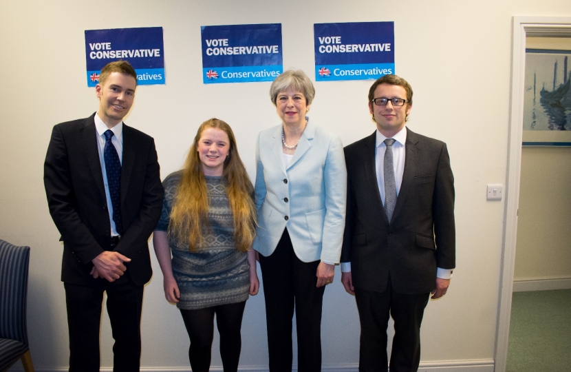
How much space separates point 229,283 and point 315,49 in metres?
1.57

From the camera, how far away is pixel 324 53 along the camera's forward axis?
2.15 metres

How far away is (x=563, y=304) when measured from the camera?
324cm

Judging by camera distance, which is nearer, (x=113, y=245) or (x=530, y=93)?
(x=113, y=245)

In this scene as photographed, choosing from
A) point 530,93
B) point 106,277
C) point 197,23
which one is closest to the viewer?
point 106,277

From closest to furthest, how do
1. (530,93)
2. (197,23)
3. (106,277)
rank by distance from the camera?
(106,277) < (197,23) < (530,93)

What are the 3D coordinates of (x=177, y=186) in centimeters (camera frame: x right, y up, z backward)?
(-56, 0, -168)

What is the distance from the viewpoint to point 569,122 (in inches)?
135

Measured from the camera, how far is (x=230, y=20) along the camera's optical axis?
2148 mm

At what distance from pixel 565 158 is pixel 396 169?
306cm

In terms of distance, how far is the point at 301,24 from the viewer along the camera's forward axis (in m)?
2.15

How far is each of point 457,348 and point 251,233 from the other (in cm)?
183

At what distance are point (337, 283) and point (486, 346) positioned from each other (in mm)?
1184

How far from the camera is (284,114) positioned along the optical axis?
1.69m

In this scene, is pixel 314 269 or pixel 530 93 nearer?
pixel 314 269

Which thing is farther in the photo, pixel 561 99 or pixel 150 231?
pixel 561 99

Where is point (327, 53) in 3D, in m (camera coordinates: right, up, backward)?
(0.28, 0.88, -2.15)

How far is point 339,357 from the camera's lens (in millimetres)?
2346

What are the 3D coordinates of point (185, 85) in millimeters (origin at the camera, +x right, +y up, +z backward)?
(-680, 680, -2193)

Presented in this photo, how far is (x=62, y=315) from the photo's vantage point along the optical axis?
2344 millimetres

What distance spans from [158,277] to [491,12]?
9.54 feet

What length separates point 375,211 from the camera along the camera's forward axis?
1658 millimetres

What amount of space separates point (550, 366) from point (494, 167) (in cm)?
150
